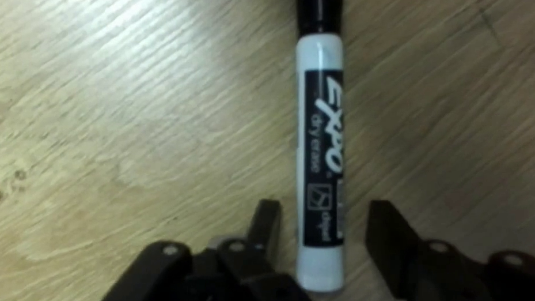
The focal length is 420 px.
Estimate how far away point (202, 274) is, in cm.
11.8
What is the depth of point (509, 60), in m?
0.17
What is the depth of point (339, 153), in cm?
15.0
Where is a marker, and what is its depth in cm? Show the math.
Pixel: (320, 157)
Opposite edges: (298, 135), (343, 135)
Size in the image = 343 - 298 = 45 px
Real size ~ 1.6 cm
Depth = focal length * real size / size in the image = 420 * 1.6 / 45 = 14.9 cm
